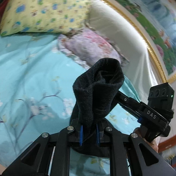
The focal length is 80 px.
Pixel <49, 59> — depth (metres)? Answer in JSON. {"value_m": 0.285}
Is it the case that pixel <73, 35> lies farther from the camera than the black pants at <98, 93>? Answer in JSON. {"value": true}
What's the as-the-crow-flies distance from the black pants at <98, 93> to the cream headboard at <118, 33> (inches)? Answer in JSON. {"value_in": 22.8}
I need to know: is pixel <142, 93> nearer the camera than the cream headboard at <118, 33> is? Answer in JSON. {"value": false}
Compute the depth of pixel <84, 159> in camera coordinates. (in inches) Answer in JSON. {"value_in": 6.8}
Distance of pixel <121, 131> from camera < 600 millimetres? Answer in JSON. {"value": true}
